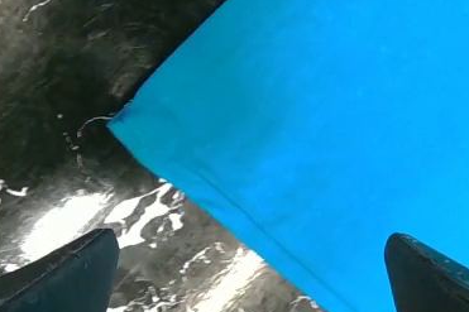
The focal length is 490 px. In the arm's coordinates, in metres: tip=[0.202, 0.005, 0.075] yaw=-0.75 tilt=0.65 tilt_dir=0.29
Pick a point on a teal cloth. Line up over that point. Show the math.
Teal cloth: pixel (434, 71)
Going straight down, the gripper lands at: (197, 184)
Error right in the image ≈ 0.115 m
Error up in the image ≈ 0.043 m
Image right, in the arm's axes = (cos(yaw), sin(yaw)) = (cos(-0.75), sin(-0.75)) = (0.732, -0.682)
Image up, in the arm's axes = (-sin(yaw), cos(yaw)) = (0.682, 0.732)
Move = error right × image right + error up × image up = 0.115 × (0.732, -0.682) + 0.043 × (0.682, 0.732) = (0.114, -0.047) m
New position = tip + move = (0.202, 0.005) + (0.114, -0.047) = (0.316, -0.042) m
Distance to move = √(0.114² + (-0.047)²) = 0.123 m
Already lined up (within 0.02 m)? 0.123 ≥ 0.02, so no
